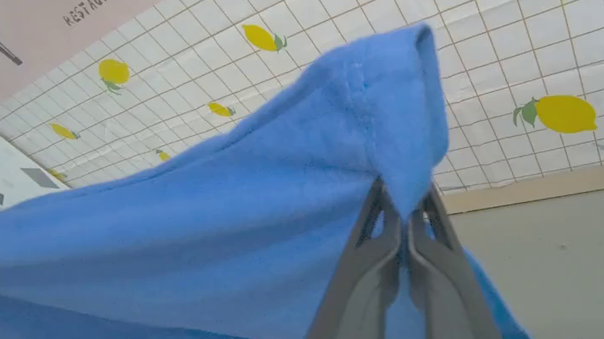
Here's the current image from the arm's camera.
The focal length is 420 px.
the depth at pixel (518, 133)?
Answer: 64.5 cm
how far is pixel (518, 133) from pixel (206, 46) in real life
Answer: 54.1 cm
Estimate how far from the lens pixel (69, 126) is.
Answer: 100.9 cm
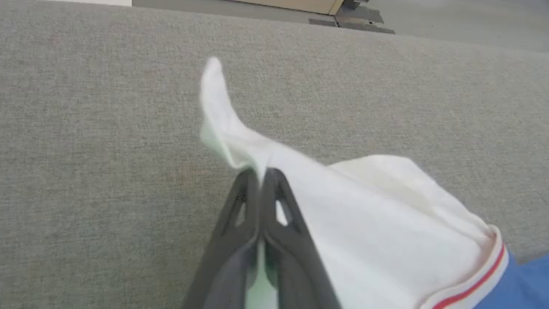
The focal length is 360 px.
the depth at pixel (398, 232)?
Answer: 15.5 cm
how far is pixel (498, 203) from pixel (17, 217) in real life
Answer: 25.7 cm
Estimate how far from the lens pixel (495, 113) is.
Answer: 28.1 cm
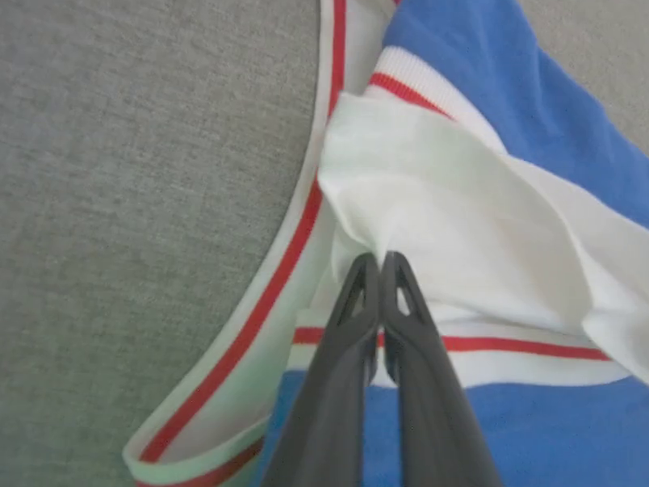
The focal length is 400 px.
the depth at the garment @ (579, 163)?
Answer: 15.5 cm
how far is pixel (251, 150) from pixel (424, 76) in real life
Answer: 5.9 cm
Estimate how far from the lens pixel (317, 415) is.
Answer: 6.3 cm
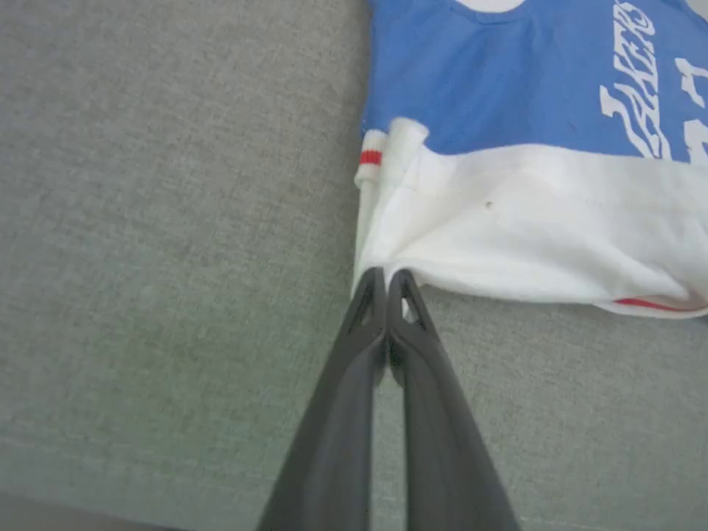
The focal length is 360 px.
the depth at pixel (652, 433)?
Answer: 15.0 cm
how far is pixel (285, 382) from pixel (72, 122) in real life
Answer: 10.2 cm
Estimate how far from the lens the garment @ (532, 74) is.
Answer: 15.3 cm
